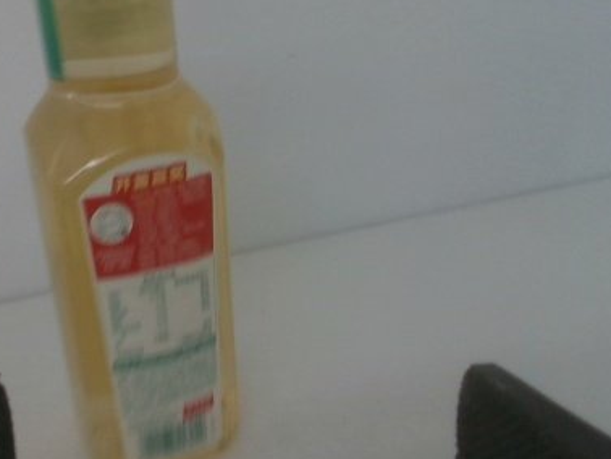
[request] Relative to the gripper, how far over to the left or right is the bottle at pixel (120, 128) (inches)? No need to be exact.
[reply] Left by 1 inch.
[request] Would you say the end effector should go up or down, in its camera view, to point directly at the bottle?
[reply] Up.
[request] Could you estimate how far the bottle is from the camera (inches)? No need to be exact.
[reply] 8 inches.
